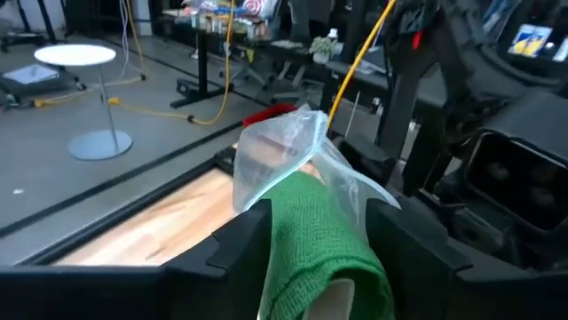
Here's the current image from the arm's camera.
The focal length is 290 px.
<question>From the camera, how far is the spot at 319,240?</question>
<answer>9.2cm.</answer>
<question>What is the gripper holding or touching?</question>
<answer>A green knitted cloth item and a clear plastic bag</answer>
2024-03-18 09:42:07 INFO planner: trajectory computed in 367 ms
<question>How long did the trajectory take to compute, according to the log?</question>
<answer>367 ms</answer>
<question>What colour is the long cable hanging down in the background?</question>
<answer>Yellow-orange</answer>
<question>Can you estimate how far the spot at 319,240 is from the spot at pixel 21,116?</question>
<answer>302.2cm.</answer>
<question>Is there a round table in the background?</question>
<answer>Yes, there is a round table on the left side of the background.</answer>
<question>What depth would a depth sensor at the camera report for the spot at pixel 380,70?</question>
<answer>83.9cm.</answer>
